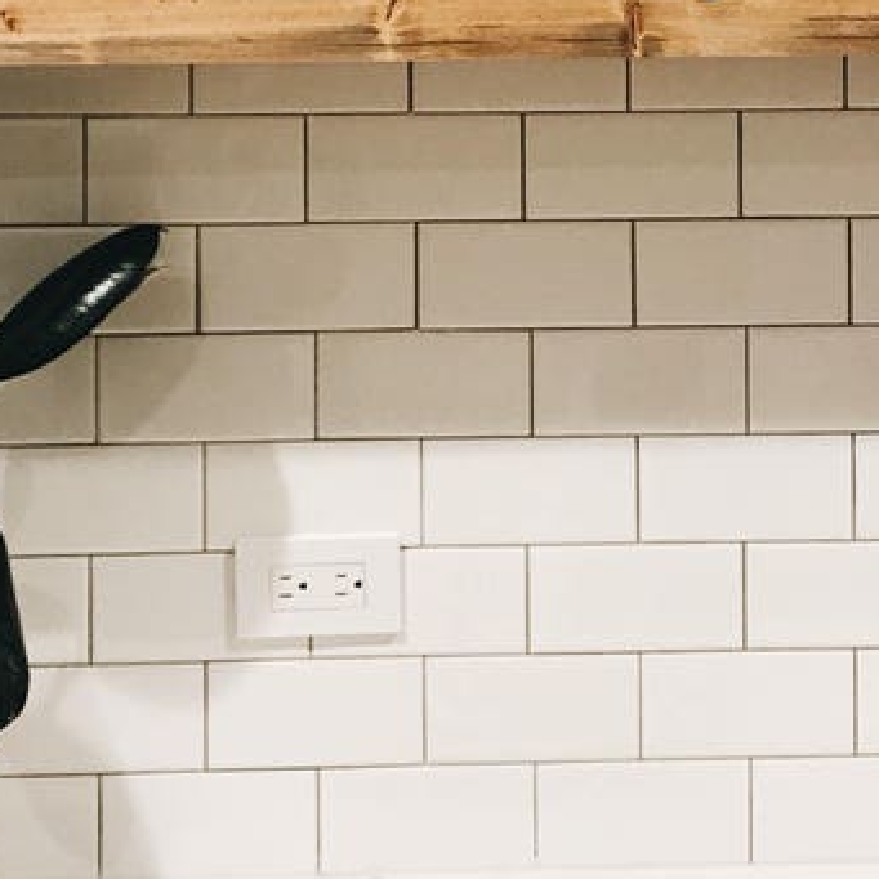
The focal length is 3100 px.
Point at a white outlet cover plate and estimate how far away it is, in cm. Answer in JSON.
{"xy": [318, 560], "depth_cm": 211.8}
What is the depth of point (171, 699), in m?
2.12
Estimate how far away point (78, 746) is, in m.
2.12
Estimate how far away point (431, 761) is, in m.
2.13
